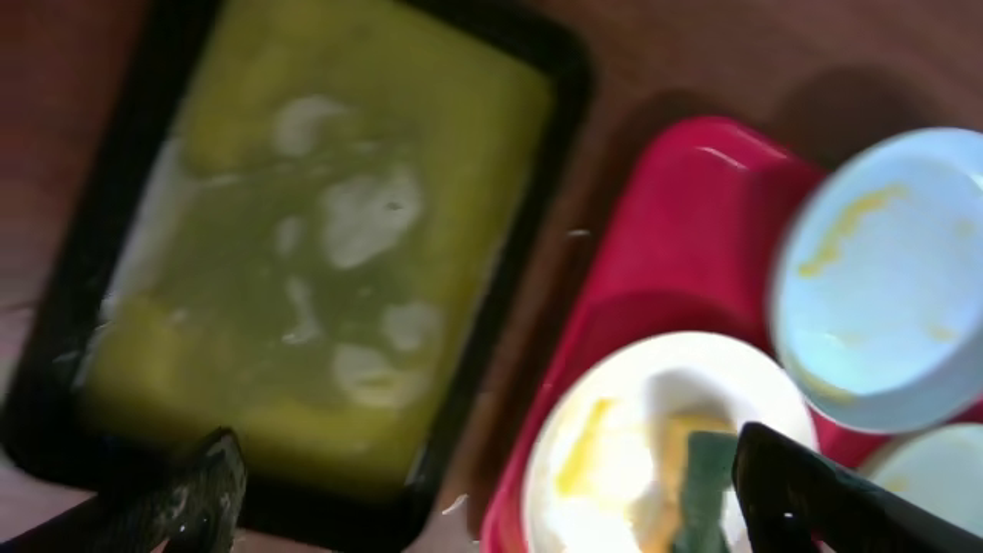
fingertip distance (the tray at (69, 455)) (millimetres):
232
fingertip distance (the green sponge at (711, 446)) (millimetres):
245
